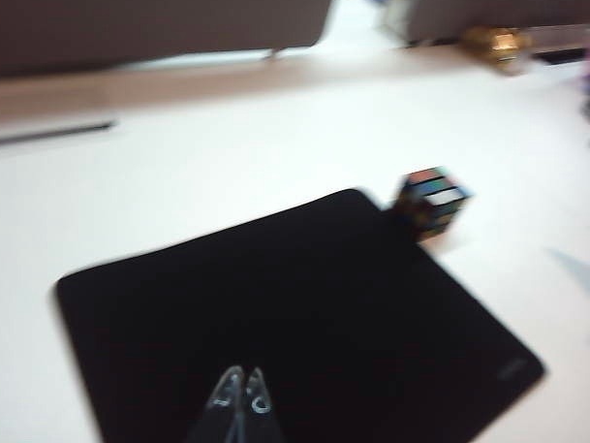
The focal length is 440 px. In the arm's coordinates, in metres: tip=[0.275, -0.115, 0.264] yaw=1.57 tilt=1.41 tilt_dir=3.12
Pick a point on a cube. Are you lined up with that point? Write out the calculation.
Cube: pixel (432, 201)
Where the gripper would land if lowered vertically: below the image
Offset right in the image ~ 0.190 m
Offset up in the image ~ 0.336 m
Image right, in the arm's axes = (cos(yaw), sin(yaw)) = (cos(1.57), sin(1.57)) = (0.001, 1.000)
Image up, in the arm's axes = (-sin(yaw), cos(yaw)) = (-1.000, 0.001)
Move = offset right * image right + offset up * image up = 0.190 * (0.001, 1.000) + 0.336 * (-1.000, 0.001) = (-0.336, 0.190) m
New position = tip + move = (0.275, -0.115) + (-0.336, 0.190) = (-0.061, 0.075) m
Length of the move = sqrt((-0.336)**2 + 0.190**2) = 0.386 m
Lined up (within 0.02 m)? 0.386 >= 0.02, so no
